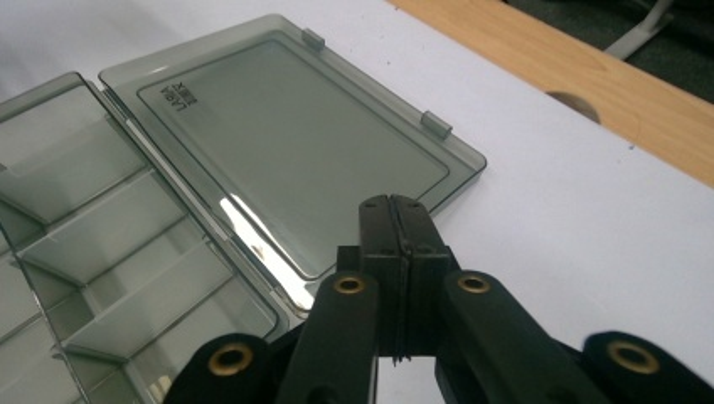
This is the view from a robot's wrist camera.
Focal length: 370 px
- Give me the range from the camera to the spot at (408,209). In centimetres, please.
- 10.3 centimetres
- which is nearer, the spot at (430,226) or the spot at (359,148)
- the spot at (430,226)
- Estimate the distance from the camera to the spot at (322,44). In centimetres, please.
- 26.9 centimetres
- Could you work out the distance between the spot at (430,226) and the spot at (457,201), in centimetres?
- 12.4 centimetres
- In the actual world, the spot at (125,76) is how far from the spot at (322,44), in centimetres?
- 14.5 centimetres
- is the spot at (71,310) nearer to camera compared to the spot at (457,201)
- yes
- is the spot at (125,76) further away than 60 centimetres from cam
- no
